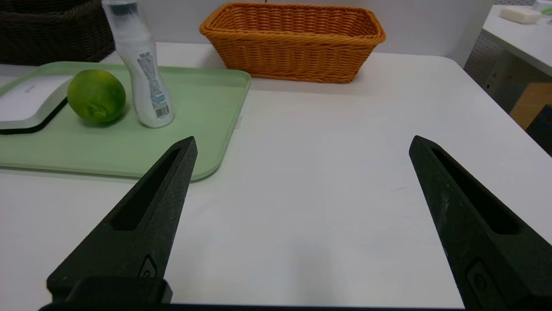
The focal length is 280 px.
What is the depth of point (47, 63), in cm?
52.3
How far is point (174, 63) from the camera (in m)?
0.545
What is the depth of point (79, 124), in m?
0.378
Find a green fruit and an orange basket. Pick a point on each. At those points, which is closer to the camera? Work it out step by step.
Green fruit: pixel (96, 96), depth ≈ 34.2 cm
Orange basket: pixel (299, 42), depth ≈ 41.3 cm
Compare the depths: 34.2 < 41.3
Closer to the camera: green fruit
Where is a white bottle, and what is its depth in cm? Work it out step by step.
Position in the image: (135, 44)
Edge pixels: (126, 65), (156, 55)
Apparent span = √((156 - 126)² + (65 - 55)²) = 32 px
True span ≈ 3.5 cm
Depth = focal length × true span / apparent span = 280 × 3.5 / 32 = 30.6 cm
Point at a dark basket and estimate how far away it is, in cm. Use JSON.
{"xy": [54, 30], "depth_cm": 46.1}
